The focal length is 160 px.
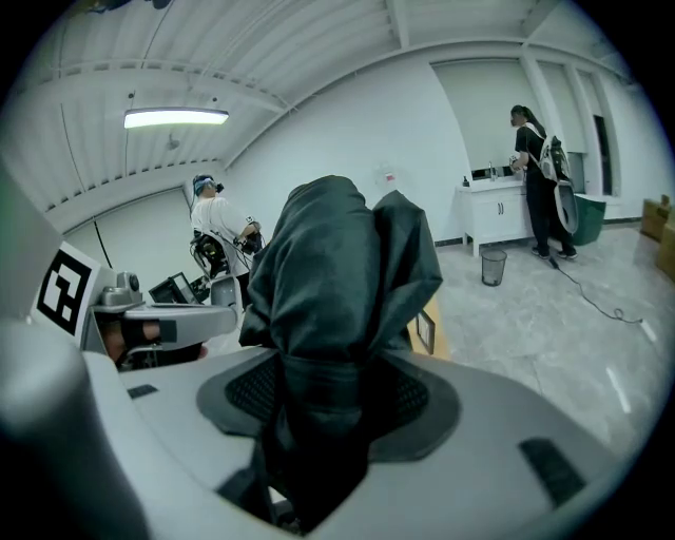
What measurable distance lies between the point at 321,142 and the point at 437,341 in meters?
2.675

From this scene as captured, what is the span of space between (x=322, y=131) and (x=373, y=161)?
0.910 metres

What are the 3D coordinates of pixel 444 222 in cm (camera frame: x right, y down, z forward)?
(155.5, -67.2, 186.1)

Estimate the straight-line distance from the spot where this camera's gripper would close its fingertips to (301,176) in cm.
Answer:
278.2

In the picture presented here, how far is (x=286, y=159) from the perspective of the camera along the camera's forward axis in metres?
2.283

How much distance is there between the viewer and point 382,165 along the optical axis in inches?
66.32

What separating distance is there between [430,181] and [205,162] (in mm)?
3982

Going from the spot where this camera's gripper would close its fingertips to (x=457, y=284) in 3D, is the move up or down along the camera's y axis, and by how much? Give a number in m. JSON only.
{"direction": "down", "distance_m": 0.071}

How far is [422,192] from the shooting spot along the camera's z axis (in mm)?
1815

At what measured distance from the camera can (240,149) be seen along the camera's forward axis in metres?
2.318

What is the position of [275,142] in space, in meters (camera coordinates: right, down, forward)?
(-0.933, -2.173, 2.189)

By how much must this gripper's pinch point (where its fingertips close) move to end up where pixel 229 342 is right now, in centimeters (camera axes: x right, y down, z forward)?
(-128.4, 85.4, 162.2)

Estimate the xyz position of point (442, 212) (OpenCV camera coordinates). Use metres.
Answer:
(1.503, -0.790, 1.821)

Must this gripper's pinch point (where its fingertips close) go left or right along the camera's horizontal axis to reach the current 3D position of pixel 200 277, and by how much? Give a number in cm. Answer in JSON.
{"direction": "left", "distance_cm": 245.4}

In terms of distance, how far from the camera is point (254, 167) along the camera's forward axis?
2.520m

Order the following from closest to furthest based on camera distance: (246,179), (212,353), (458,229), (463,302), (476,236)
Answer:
(463,302) → (476,236) → (212,353) → (458,229) → (246,179)

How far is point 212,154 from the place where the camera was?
2223 mm

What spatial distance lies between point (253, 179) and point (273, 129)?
3.294 ft

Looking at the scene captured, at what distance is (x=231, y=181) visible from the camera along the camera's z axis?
9.487 ft

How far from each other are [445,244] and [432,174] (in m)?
0.971

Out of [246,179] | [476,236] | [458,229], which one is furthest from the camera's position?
[246,179]

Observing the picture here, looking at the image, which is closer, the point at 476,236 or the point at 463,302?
the point at 463,302

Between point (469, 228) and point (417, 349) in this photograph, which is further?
point (469, 228)

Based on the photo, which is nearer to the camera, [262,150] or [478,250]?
[478,250]

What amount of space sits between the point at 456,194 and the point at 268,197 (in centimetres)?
303.2

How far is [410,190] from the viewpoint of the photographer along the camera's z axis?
1.863 m

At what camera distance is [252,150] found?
7.771ft
